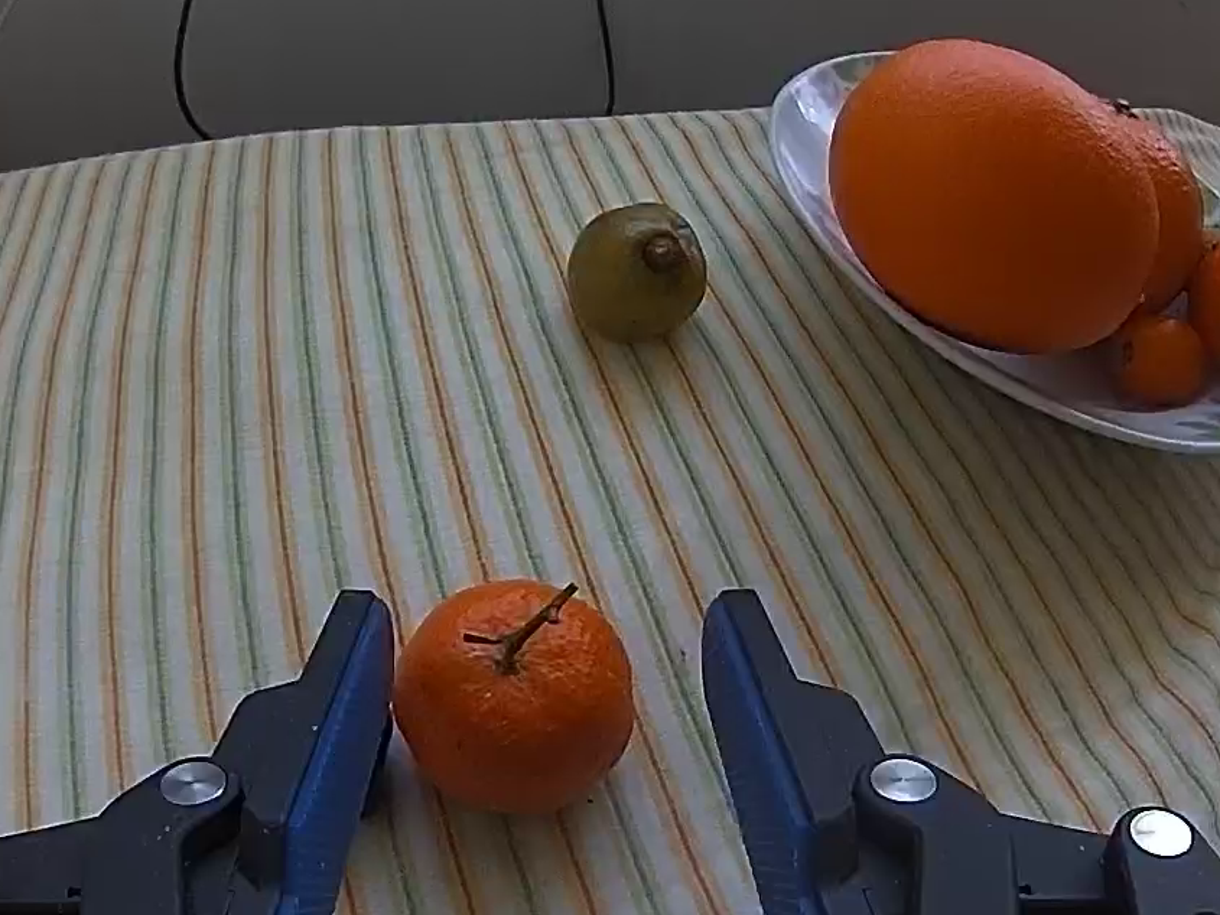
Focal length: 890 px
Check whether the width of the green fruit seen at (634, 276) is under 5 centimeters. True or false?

true

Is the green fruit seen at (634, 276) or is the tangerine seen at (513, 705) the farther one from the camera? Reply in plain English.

Of the green fruit seen at (634, 276) and the tangerine seen at (513, 705), the one sitting further away is the green fruit.

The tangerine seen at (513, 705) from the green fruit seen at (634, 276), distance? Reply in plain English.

The tangerine seen at (513, 705) and the green fruit seen at (634, 276) are 0.105 meters apart.

